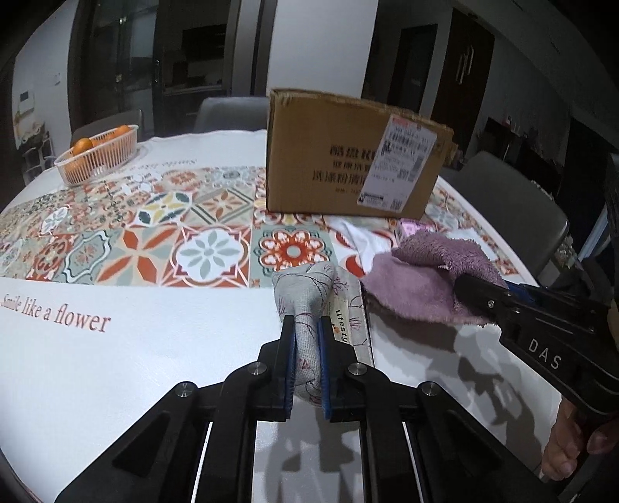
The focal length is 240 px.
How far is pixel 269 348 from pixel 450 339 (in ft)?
0.621

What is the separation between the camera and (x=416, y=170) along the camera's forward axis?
27.3 cm

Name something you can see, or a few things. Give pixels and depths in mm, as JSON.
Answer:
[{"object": "grey floral-print fabric pouch", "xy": [306, 294], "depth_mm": 123}, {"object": "glossy tile-patterned runner", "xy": [163, 232], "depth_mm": 251}]

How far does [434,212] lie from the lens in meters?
0.375

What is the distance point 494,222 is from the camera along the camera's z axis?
1.399 feet

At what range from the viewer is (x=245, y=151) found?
47.4 centimetres

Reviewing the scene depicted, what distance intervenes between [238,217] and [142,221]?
0.452 feet

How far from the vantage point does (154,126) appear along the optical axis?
3.956ft

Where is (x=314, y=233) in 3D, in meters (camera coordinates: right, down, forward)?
(0.009, -0.035, 0.281)

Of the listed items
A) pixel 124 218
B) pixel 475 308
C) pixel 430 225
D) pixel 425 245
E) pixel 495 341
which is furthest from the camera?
pixel 430 225

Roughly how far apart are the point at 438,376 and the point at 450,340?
4.4 cm

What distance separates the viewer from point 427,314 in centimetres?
15.3

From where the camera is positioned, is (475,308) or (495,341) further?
(495,341)

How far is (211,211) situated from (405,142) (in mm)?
262

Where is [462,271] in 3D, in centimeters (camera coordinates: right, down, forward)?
(10.6, 0.6, 13.8)

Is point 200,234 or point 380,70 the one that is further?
point 380,70

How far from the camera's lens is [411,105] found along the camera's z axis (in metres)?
2.298

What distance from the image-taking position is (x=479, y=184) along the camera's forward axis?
0.480 meters
